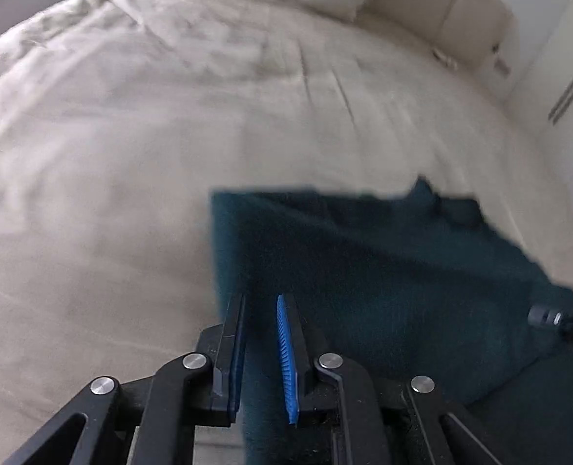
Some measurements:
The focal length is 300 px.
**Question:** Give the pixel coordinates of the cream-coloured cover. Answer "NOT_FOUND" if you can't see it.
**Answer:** 122,183

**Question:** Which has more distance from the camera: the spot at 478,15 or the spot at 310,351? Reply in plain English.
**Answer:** Given the spot at 310,351 and the spot at 478,15, the farther one from the lens is the spot at 478,15.

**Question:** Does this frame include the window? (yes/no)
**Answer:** no

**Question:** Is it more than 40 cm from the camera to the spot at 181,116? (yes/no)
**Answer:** no

